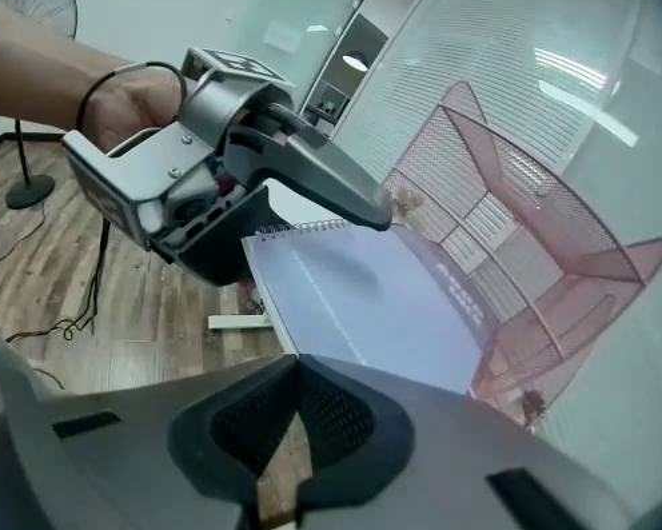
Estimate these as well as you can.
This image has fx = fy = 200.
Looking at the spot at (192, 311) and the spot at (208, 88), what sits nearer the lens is the spot at (208, 88).
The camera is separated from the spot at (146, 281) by 77.2 centimetres.
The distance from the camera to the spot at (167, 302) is 78.6 centimetres.
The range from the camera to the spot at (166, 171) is 6.8 centimetres.
